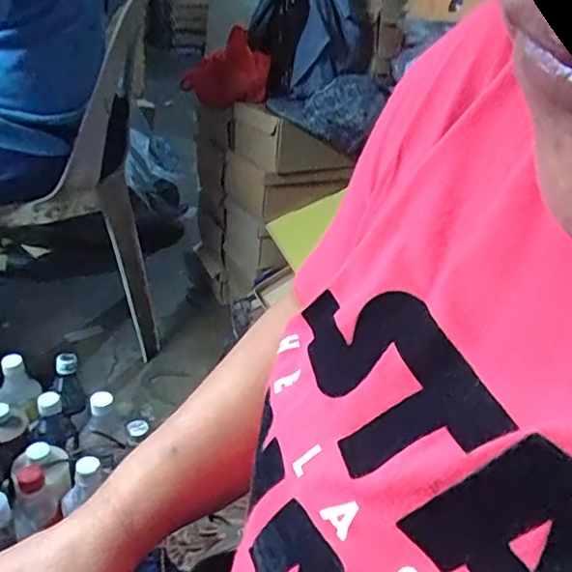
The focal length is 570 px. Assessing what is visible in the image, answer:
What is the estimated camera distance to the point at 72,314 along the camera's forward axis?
143.5cm

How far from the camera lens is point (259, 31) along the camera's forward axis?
114.0 centimetres

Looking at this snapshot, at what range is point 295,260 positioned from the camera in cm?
119.8

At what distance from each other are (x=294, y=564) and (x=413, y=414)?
6.6 cm

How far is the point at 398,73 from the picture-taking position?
4.110 ft

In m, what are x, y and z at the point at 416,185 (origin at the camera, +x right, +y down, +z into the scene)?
(0.052, -0.040, 0.225)

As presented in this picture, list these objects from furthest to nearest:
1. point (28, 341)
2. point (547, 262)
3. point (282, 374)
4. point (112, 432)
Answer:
point (28, 341) > point (112, 432) > point (282, 374) > point (547, 262)

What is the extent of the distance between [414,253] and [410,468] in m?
0.084

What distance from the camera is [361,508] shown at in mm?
176

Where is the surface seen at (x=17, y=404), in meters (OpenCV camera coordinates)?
(-0.432, 0.191, 0.918)

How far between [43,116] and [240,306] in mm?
520

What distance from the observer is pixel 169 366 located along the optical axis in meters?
1.233

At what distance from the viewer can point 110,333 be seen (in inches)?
50.56

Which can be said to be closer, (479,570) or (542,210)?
(479,570)

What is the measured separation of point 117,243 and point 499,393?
107.5 centimetres

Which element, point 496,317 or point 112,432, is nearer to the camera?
point 496,317

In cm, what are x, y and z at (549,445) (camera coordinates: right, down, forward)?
(6.5, 3.9, 14.0)

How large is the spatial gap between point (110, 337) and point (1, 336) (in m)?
0.259

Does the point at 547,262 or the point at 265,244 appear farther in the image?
the point at 265,244

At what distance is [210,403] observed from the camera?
361mm

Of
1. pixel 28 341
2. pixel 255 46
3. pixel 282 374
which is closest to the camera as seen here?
pixel 282 374

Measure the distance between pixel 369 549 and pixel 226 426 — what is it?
18.5cm

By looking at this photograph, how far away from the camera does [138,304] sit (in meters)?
1.203
